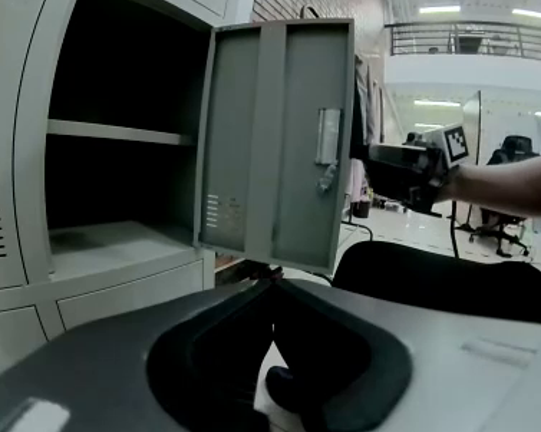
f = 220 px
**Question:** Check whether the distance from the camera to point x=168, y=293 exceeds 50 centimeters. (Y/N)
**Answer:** N.

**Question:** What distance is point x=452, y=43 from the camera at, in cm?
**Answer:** Approx. 270.0 centimeters.

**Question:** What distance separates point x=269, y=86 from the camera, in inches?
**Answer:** Approx. 12.2 inches.

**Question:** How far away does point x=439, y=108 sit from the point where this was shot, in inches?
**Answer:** Approx. 129.6 inches.

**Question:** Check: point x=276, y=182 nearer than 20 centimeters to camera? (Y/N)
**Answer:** N.

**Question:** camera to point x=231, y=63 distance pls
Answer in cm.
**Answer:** Approx. 32.6 centimeters.

